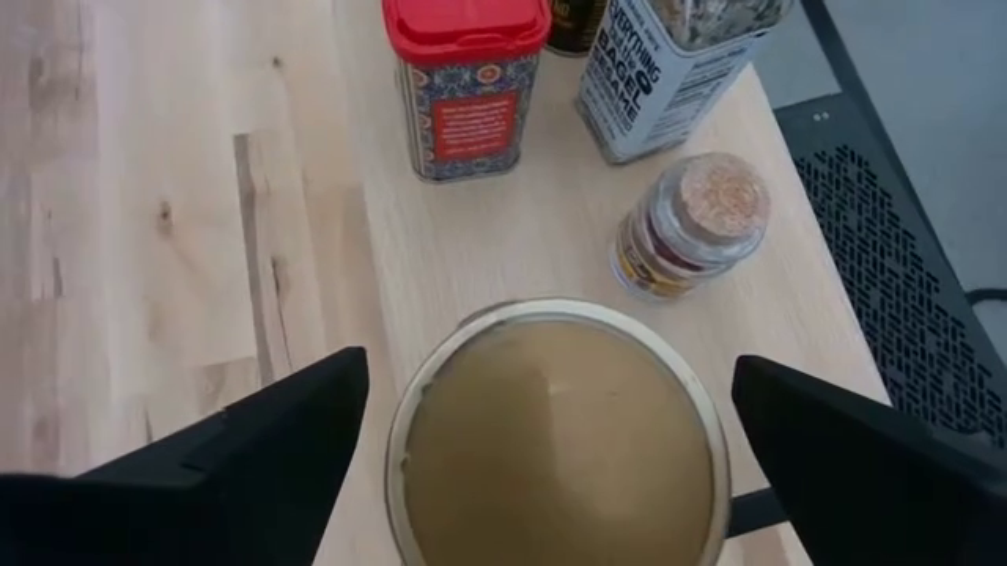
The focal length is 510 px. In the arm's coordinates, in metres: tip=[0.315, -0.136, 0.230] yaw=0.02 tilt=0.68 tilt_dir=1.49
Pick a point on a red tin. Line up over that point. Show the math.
Red tin: pixel (466, 79)
Where the gripper would land: (492, 428)
Error right in the image ≈ -0.021 m
Error up in the image ≈ 0.091 m
Image right, in the arm's axes = (cos(yaw), sin(yaw)) = (cos(0.02), sin(0.02)) = (1.000, 0.020)
Image up, in the arm's axes = (-sin(yaw), cos(yaw)) = (-0.020, 1.000)
Move = error right * image right + error up * image up = -0.021 * (1.000, 0.020) + 0.091 * (-0.020, 1.000) = (-0.023, 0.091) m
Target = tip + move = (0.315, -0.136) + (-0.023, 0.091) = (0.292, -0.045) m
Length of the move = sqrt((-0.023)^2 + 0.091^2) = 0.094 m
Already lined up (within 0.02 m)? 0.094 >= 0.02, so no
